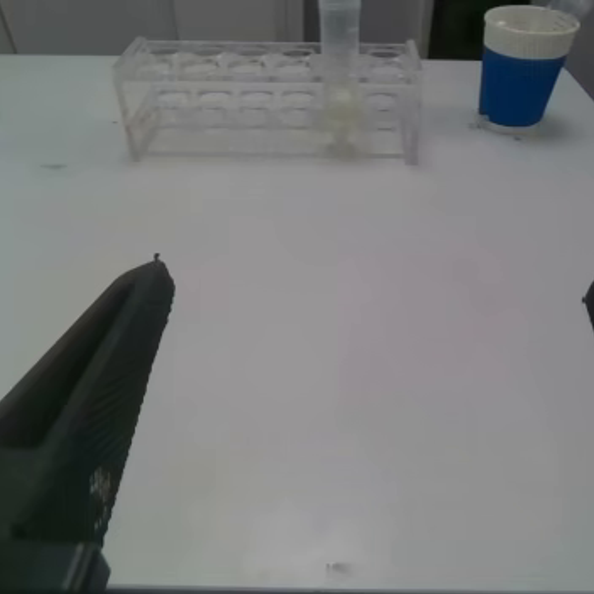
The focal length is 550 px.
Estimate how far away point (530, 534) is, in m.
0.225
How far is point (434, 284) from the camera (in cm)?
34.1
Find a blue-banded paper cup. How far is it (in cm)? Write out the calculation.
Pixel: (530, 32)
Opposite edges: (483, 67), (559, 72)
Span in the image = √((559 - 483)² + (72 - 67)²) = 76 px
Physical span ≈ 6.2 cm
Depth = focal length × physical span / span in the image = 550 × 6.2 / 76 = 44.9 cm
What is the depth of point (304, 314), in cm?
32.0
